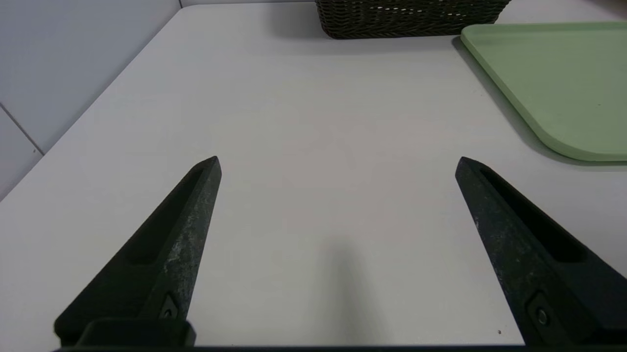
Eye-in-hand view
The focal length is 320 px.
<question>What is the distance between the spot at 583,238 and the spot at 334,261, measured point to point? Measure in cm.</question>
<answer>Straight line: 16.3 cm.</answer>
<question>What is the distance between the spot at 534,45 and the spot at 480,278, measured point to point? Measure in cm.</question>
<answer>Straight line: 35.3 cm.</answer>
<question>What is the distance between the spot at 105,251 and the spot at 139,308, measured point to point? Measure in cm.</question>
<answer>Straight line: 18.4 cm.</answer>
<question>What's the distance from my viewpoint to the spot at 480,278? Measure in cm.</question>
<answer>About 18.8 cm.</answer>
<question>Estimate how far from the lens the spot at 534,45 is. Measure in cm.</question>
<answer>Approximately 39.3 cm.</answer>
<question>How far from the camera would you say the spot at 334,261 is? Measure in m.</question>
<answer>It's 0.200 m away.</answer>
